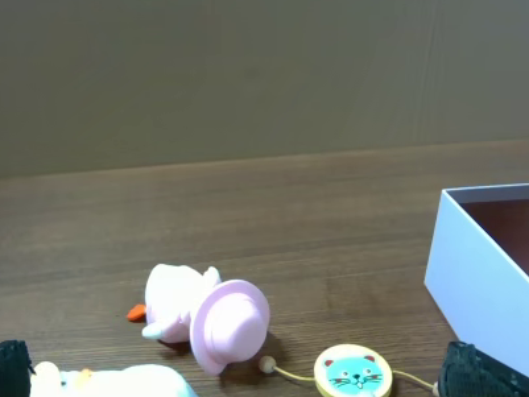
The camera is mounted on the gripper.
Question: In the camera view, does sliding the pink hatted toy at 209,318 toward the yellow cat-face rattle at 354,376 mean moving it right or left?
Answer: Right

Question: Project the centers of the yellow cat-face rattle at 354,376 and the pink hatted toy at 209,318 onto the image's horizontal axis. Which end of the resulting interval, right or left, comes from the pink hatted toy at 209,318?
Answer: Left

